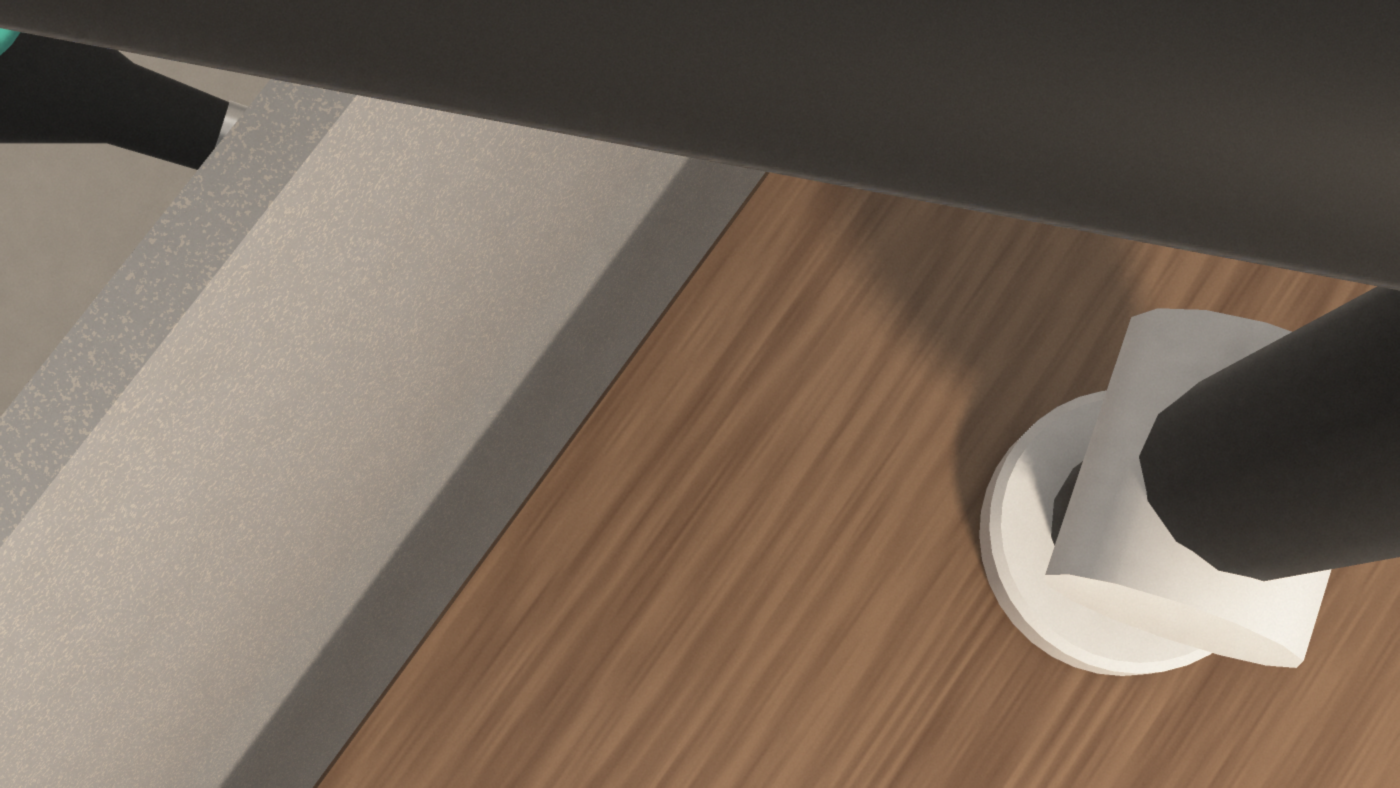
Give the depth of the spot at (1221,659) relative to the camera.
72.7 centimetres
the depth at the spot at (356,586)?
75.5 centimetres
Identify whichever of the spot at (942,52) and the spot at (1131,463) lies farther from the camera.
the spot at (1131,463)
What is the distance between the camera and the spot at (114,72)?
64.6 centimetres
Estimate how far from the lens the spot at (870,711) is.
72.4 centimetres
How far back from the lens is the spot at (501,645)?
73.0 centimetres
